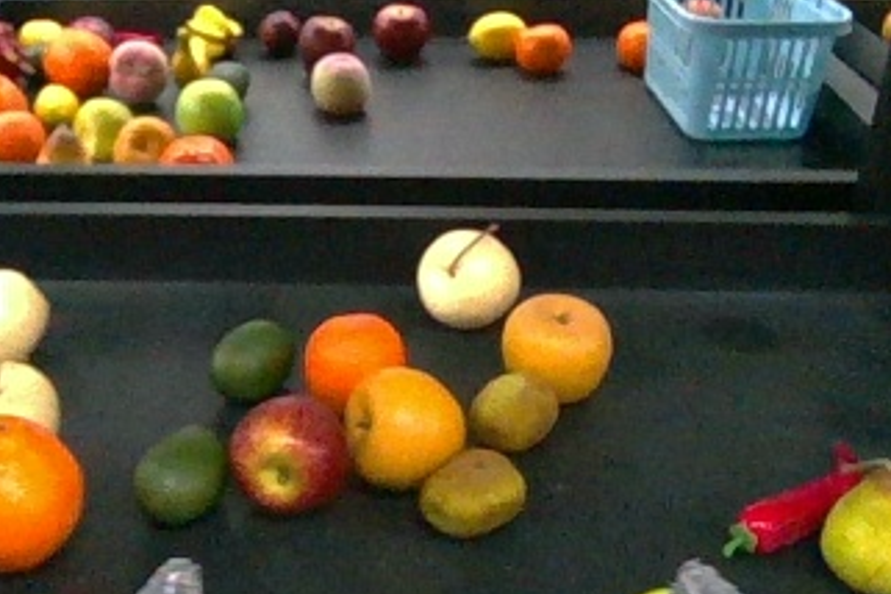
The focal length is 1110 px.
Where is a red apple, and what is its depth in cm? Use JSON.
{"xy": [290, 442], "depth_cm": 72.8}
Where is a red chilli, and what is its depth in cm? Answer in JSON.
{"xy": [775, 523], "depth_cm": 71.3}
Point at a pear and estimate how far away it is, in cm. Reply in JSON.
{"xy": [886, 537], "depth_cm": 65.8}
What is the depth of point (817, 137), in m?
1.37
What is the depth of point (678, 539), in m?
0.73
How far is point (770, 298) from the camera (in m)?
1.01
